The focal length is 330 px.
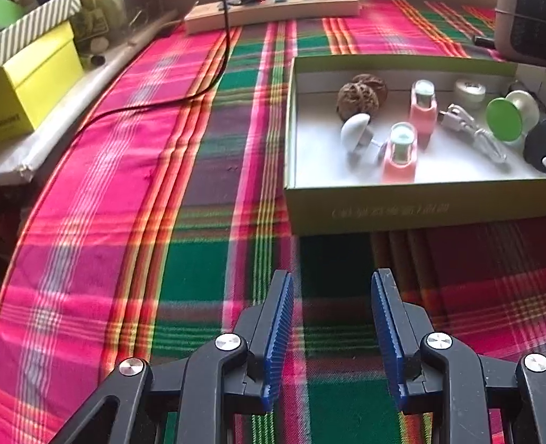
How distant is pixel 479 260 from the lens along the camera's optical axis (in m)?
0.14

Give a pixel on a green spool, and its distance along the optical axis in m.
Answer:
[502,118], 0.179 m

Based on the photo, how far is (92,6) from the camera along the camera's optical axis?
0.40 meters

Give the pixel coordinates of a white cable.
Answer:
(480, 132)

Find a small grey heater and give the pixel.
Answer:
(540, 11)

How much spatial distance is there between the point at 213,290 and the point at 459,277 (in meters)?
0.12

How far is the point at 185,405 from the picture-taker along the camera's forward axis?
0.06 m

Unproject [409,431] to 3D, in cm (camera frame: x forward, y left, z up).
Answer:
(10.5, -5.1, -8.8)

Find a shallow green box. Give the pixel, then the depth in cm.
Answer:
(437, 206), 14.5 cm

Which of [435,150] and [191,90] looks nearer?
[435,150]

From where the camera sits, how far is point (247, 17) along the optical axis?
1.279 ft

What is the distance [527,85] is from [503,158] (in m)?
0.12

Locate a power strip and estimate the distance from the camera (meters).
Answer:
(273,8), 0.379 meters

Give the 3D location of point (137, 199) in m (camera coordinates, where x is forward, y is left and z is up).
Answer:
(0.209, 0.093, 0.014)

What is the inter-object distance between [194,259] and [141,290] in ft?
0.12

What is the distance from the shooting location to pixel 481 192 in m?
0.13

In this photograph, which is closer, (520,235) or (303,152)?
(520,235)

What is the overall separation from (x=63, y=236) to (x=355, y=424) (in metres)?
0.21

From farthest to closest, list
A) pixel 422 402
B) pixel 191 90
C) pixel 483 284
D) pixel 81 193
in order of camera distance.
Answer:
pixel 191 90
pixel 81 193
pixel 483 284
pixel 422 402

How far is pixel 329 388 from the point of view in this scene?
0.12m

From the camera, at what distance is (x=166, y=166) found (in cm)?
22.4

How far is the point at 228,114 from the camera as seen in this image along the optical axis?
25.3 centimetres
